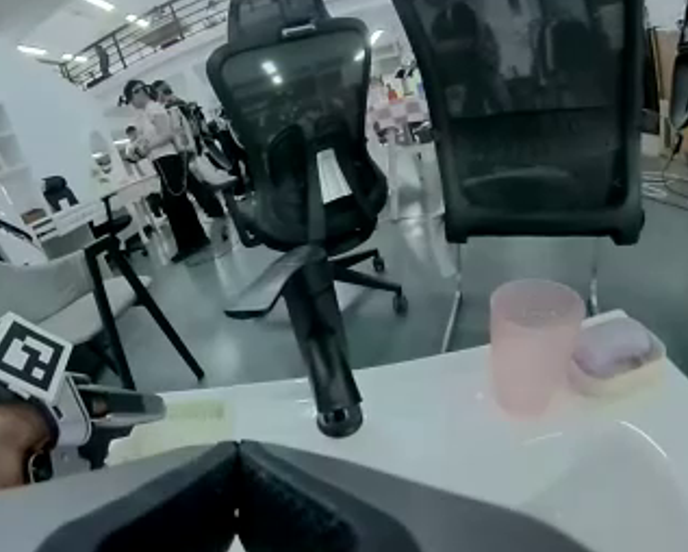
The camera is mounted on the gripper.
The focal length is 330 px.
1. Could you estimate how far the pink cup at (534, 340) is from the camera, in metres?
0.250
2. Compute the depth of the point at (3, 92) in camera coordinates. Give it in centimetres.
170.9
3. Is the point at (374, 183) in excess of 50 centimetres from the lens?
yes
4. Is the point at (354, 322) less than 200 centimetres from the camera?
yes
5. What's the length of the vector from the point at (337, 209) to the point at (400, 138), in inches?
46.6
